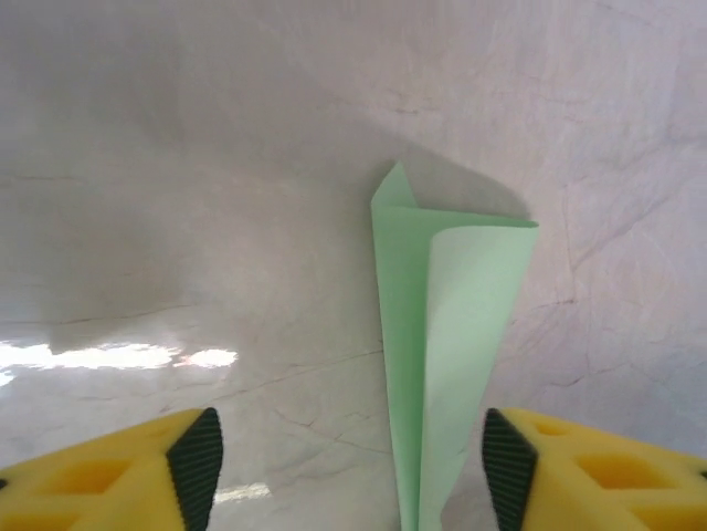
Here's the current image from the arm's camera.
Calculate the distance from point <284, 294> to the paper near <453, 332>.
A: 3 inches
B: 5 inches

A

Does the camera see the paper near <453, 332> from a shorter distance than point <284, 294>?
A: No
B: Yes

A

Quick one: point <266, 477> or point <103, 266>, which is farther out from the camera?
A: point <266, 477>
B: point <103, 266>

A

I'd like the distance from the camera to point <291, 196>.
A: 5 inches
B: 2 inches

A

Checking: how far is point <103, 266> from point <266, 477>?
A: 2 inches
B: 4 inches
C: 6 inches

B

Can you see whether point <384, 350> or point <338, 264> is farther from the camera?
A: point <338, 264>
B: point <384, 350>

B

